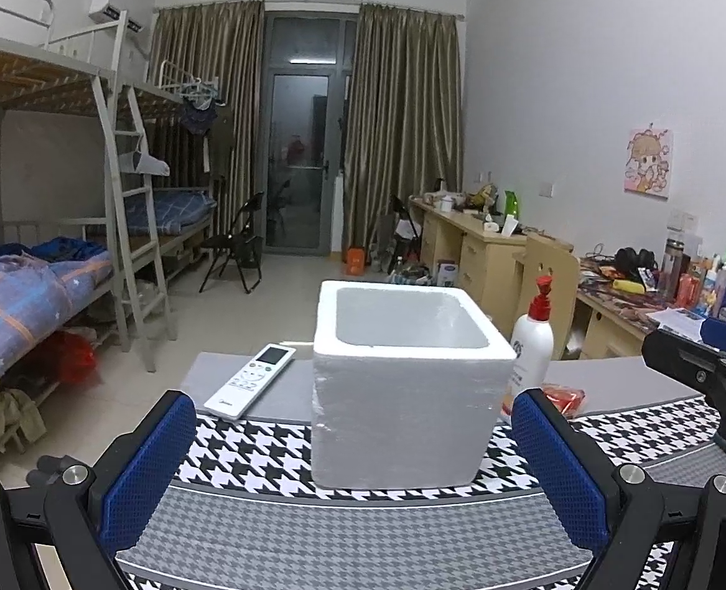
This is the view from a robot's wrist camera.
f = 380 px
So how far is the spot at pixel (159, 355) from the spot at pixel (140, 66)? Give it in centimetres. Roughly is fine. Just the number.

317

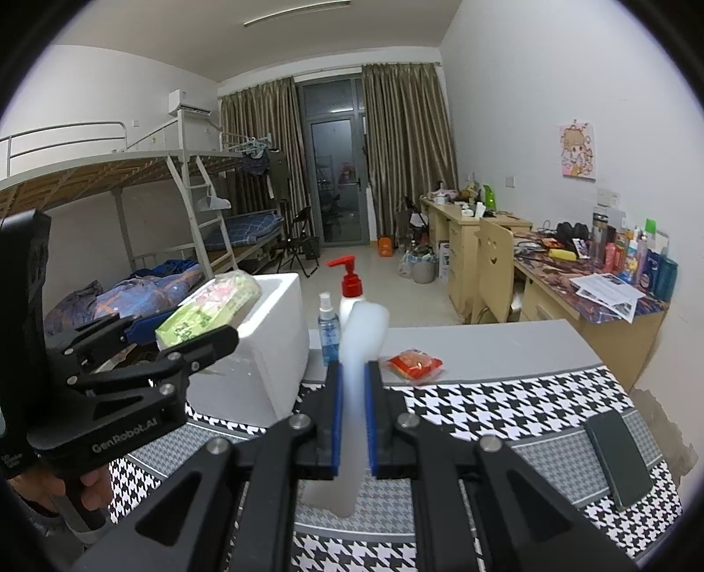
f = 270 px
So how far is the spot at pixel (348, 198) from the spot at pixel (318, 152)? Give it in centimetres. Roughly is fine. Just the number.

86

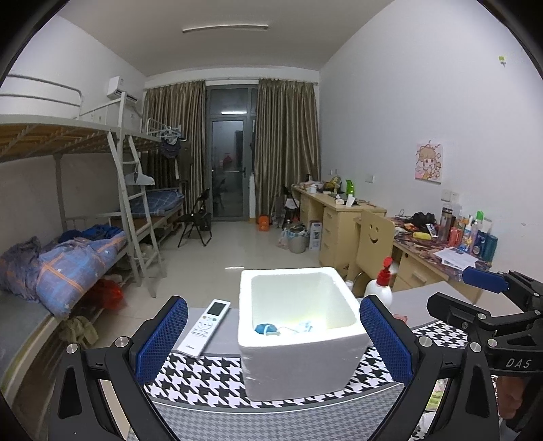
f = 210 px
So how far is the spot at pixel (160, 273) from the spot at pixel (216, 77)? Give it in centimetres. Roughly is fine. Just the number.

348

